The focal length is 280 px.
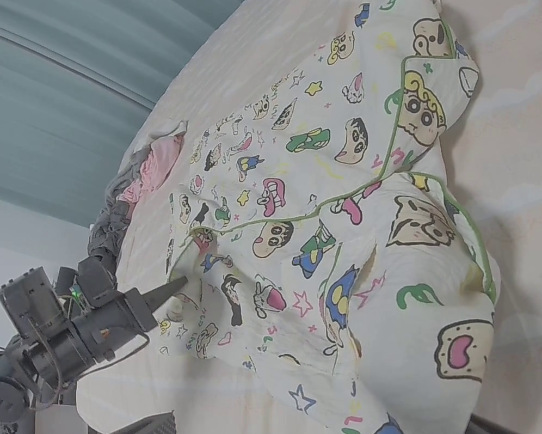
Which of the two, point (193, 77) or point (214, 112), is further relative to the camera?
point (193, 77)

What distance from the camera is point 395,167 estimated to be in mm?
194

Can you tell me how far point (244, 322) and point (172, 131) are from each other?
0.64 m

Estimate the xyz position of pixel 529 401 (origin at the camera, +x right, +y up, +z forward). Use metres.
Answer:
(0.137, -0.090, 0.089)

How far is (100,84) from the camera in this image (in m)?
1.50

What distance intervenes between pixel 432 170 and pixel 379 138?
4.4 cm

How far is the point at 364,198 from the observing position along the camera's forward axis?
18.3cm

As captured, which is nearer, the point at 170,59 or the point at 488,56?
the point at 488,56

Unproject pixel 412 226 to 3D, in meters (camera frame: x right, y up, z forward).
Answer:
(0.068, -0.003, 0.127)

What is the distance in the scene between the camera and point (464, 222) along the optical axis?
0.12m

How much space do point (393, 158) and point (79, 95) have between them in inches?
77.07

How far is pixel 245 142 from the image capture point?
0.41m

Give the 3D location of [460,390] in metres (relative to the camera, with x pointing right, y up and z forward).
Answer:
(0.061, -0.054, 0.066)

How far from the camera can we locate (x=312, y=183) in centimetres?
26.4

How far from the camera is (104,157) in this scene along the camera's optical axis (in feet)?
6.28

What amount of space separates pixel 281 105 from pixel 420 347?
1.157ft

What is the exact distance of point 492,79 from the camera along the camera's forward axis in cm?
17.3

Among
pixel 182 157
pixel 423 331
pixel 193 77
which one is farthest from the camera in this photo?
pixel 193 77

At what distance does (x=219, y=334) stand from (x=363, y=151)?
0.799 feet

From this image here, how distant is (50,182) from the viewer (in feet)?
6.56

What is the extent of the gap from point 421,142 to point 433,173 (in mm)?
25

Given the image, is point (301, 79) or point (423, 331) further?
point (301, 79)

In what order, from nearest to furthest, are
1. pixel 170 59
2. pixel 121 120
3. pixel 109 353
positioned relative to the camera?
pixel 109 353
pixel 170 59
pixel 121 120
